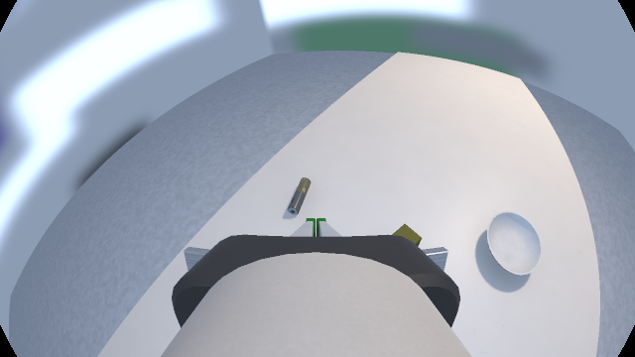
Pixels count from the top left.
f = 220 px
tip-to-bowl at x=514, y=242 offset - 28.9 cm to the right / 6.2 cm down / 5.2 cm forward.
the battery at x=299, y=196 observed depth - 33.5 cm.
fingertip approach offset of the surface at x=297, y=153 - 30.0 cm.
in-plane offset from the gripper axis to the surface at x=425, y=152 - 21.4 cm to the right / 6.3 cm up.
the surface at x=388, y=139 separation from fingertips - 33.9 cm.
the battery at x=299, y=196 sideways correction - 2.6 cm to the left.
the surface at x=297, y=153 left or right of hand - Left.
